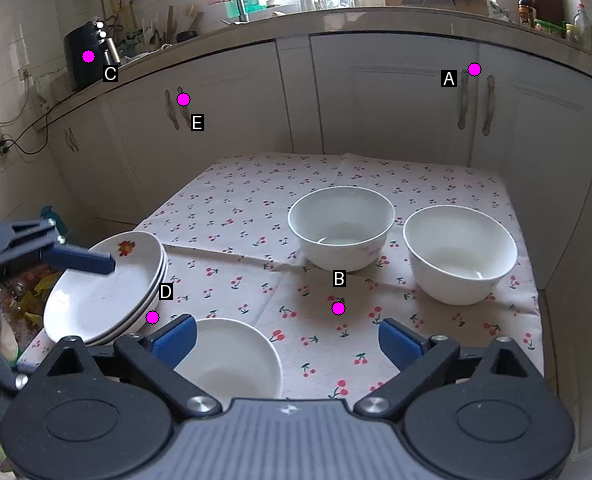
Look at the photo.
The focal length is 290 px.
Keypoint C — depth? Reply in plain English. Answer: Maybe 81.1 centimetres.
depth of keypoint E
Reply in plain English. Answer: Its depth is about 78.4 centimetres.
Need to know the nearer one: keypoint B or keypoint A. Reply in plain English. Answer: The closer one is keypoint B.
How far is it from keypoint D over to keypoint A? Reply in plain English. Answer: I'd say 73.0 centimetres.
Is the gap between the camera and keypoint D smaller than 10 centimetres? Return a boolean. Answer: false
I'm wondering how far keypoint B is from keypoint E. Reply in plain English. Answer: approx 81.8 centimetres
